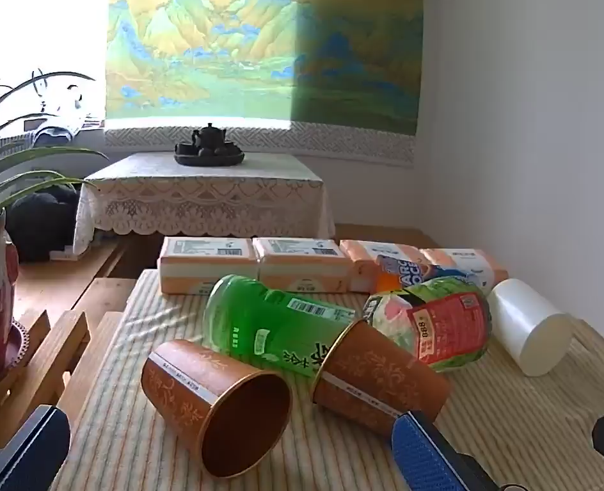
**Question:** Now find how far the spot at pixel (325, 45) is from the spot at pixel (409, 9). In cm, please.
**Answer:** 49.5 cm

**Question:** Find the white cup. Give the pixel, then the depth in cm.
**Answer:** (527, 326), 34.2 cm

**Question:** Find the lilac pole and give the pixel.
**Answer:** lilac pole not found

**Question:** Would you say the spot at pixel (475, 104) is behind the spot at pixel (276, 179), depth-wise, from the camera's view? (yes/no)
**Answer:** yes

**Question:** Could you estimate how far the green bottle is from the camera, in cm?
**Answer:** 30.9 cm

